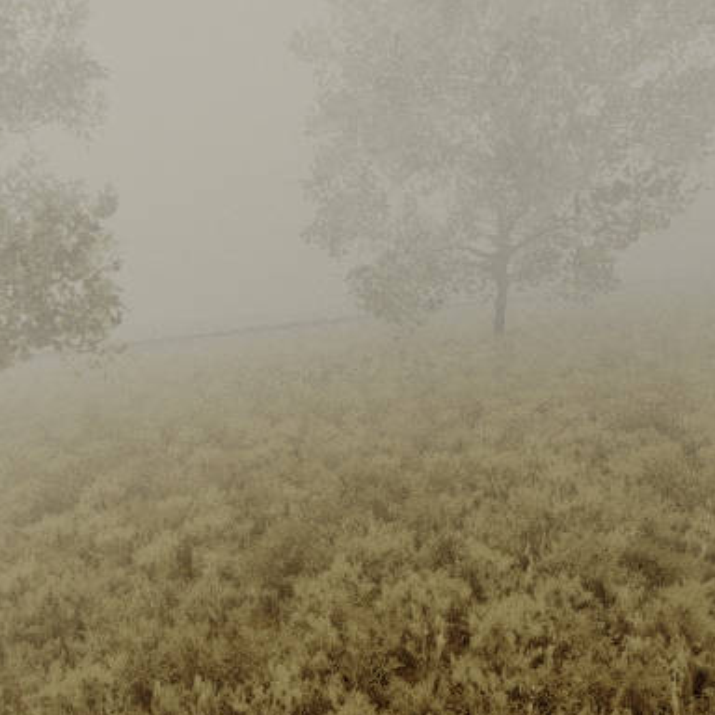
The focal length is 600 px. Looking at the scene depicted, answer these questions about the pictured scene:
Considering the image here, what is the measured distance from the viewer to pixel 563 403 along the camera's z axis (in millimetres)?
13525

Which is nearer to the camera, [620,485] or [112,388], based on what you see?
[620,485]

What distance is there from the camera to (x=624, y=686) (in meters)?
4.04

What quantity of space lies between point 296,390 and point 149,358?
15.1 metres

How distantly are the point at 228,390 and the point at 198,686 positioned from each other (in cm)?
1439

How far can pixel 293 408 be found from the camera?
14.8 metres

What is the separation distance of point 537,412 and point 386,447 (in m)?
3.86

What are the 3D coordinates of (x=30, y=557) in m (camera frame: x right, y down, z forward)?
(-3.75, 2.30, 6.24)

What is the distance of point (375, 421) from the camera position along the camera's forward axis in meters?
13.3

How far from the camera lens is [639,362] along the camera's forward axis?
1775cm

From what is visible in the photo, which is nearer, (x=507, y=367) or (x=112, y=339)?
(x=507, y=367)

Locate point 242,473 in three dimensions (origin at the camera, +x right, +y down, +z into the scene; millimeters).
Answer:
(-1912, 1960, 9553)

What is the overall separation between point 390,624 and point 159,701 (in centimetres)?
202

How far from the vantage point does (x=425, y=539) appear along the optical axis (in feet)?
23.8

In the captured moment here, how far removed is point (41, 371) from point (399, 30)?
19794 millimetres

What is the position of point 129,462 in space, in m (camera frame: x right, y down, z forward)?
(-4.28, 1.99, 10.61)

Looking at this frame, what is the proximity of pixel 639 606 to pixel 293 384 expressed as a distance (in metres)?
12.5

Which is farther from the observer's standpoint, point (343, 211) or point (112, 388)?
point (343, 211)

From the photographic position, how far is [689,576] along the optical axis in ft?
18.9

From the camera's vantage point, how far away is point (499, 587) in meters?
6.44

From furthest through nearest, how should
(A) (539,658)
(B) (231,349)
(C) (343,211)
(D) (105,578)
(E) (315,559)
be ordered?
(B) (231,349) → (C) (343,211) → (E) (315,559) → (D) (105,578) → (A) (539,658)

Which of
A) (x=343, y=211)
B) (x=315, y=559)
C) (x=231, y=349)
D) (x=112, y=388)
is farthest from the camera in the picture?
(x=231, y=349)
